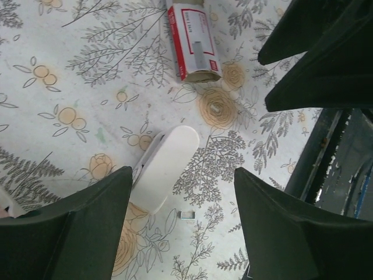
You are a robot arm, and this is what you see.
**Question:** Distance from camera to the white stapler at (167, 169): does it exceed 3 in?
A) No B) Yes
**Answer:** B

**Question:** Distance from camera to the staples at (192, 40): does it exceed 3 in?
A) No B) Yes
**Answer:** B

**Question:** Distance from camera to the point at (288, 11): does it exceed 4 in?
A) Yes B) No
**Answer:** A

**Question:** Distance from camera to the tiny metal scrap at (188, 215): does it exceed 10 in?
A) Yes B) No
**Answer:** B

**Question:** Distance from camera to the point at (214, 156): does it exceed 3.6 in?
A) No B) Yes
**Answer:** B

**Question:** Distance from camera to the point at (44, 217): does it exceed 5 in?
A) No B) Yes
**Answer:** A

